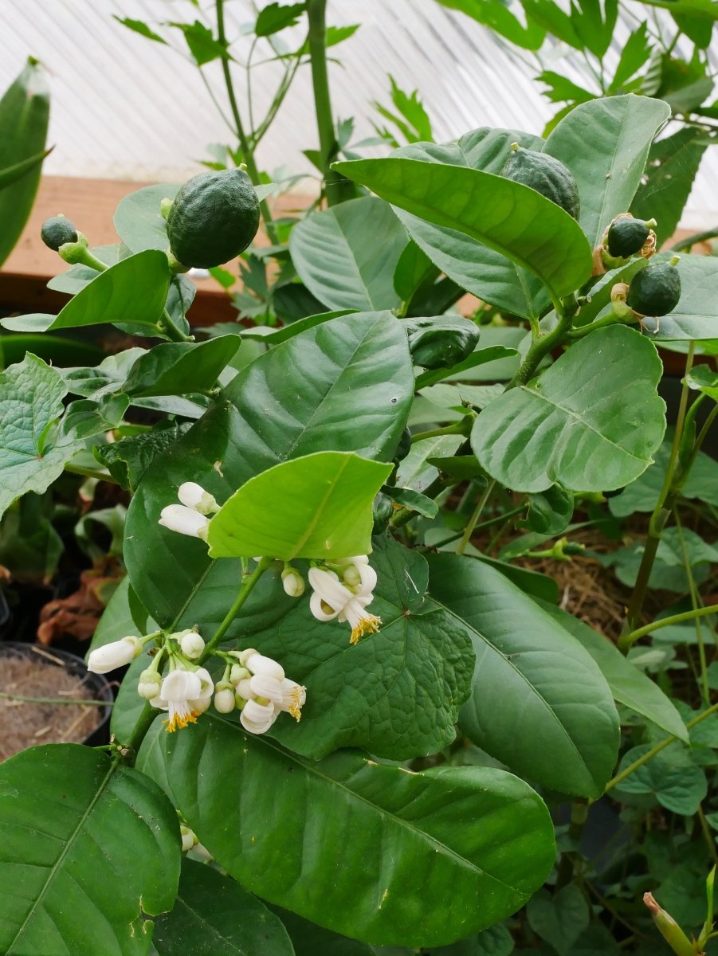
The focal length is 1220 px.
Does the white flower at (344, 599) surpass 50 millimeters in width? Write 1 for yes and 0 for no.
0

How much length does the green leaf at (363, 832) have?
133 millimeters

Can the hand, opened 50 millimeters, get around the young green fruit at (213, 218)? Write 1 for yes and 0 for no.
1

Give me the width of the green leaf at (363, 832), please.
54 millimeters

